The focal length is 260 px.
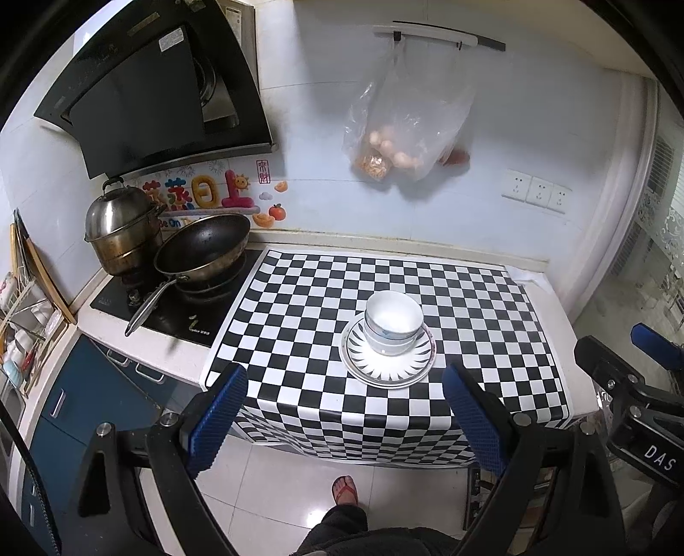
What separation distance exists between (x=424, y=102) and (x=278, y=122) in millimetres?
366

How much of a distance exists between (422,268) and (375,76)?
1.704ft

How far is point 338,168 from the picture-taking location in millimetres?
636

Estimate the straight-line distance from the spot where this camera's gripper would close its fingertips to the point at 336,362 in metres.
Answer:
0.381

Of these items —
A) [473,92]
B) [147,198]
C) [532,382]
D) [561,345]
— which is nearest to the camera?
[473,92]

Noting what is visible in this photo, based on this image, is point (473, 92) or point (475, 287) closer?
point (473, 92)

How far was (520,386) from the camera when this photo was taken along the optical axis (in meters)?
0.429

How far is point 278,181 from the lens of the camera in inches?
26.88

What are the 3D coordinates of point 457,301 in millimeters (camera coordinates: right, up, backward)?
(291, -26, -619)

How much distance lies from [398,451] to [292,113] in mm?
848

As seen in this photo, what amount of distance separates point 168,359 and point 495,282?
0.879m

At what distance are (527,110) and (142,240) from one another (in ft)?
3.656

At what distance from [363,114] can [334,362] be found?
1.669ft

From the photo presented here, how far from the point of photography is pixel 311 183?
678 mm

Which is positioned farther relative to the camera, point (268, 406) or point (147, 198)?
point (147, 198)

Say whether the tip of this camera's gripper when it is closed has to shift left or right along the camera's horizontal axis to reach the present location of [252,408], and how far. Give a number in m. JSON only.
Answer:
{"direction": "left", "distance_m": 0.176}

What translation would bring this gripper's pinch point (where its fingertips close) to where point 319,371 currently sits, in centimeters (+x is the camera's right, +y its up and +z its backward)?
(-4.3, -11.8, -35.3)

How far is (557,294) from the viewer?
64.9cm

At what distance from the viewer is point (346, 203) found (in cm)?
70.5

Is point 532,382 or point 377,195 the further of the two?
point 377,195

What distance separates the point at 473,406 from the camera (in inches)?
3.13

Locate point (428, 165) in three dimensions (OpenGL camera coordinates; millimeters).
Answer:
(196, 283, -522)

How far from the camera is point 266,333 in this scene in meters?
0.550

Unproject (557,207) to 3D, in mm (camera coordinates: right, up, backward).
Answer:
(638, 247, -550)

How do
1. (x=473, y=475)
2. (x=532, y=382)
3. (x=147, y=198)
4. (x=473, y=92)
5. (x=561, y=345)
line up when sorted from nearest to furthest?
(x=473, y=92) → (x=532, y=382) → (x=561, y=345) → (x=147, y=198) → (x=473, y=475)

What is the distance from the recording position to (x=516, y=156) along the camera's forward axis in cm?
50.1

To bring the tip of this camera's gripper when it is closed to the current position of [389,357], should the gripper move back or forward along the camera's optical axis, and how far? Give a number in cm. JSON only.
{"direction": "forward", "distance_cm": 35.0}
